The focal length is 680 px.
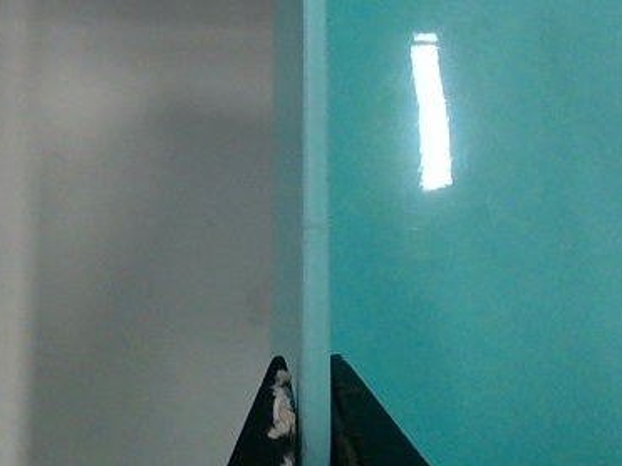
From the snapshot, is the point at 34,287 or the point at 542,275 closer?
the point at 542,275

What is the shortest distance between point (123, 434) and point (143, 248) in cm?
7.7

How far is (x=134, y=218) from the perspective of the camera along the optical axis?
288mm

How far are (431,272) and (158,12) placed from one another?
0.730ft

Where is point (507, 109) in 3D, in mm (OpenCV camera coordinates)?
(60, -38, 217)

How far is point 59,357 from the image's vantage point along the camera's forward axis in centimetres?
25.4

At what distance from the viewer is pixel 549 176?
21.5 centimetres

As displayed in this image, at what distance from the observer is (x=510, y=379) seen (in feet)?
0.65

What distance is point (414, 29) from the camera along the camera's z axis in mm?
216

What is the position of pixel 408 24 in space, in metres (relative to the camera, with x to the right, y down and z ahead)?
(0.030, -0.065, 0.216)

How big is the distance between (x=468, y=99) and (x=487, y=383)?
85mm

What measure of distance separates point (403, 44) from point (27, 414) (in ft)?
0.61

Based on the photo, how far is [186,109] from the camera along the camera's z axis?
1.056ft

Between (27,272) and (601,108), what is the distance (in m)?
0.22

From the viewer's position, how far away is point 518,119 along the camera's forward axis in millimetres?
217

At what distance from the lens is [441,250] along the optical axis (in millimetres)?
202

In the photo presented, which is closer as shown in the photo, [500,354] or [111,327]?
[500,354]

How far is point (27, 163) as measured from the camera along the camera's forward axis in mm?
288

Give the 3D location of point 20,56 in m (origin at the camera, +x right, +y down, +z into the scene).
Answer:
(-0.139, -0.085, 0.313)

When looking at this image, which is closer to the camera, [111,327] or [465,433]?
[465,433]

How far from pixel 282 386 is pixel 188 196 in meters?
0.22
